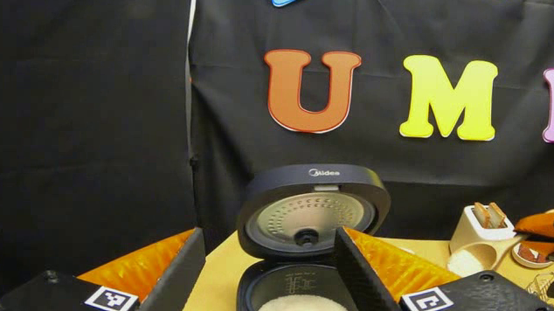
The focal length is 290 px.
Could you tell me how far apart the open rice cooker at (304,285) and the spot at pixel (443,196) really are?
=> 577 mm
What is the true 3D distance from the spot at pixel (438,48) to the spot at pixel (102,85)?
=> 1017 mm
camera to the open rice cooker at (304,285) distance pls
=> 486 mm
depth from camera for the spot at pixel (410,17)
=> 720 mm
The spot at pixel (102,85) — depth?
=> 637 mm
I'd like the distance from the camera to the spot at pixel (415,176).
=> 808 mm
